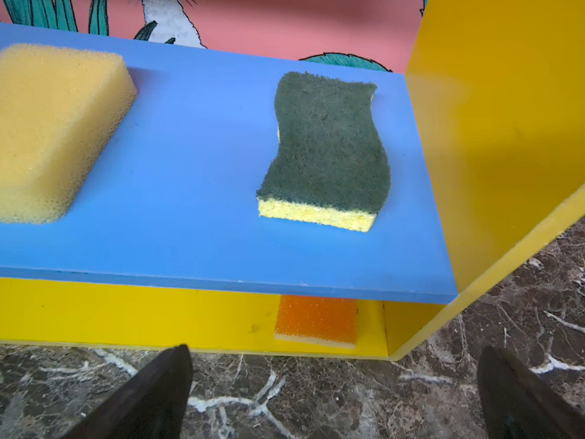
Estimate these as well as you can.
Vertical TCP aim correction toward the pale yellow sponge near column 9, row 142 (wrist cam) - up
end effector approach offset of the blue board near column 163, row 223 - 8 centimetres
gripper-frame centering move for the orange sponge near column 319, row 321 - left: 1 centimetre and down: 11 centimetres
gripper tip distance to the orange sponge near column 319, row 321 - 16 centimetres
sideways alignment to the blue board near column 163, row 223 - left: 9 centimetres
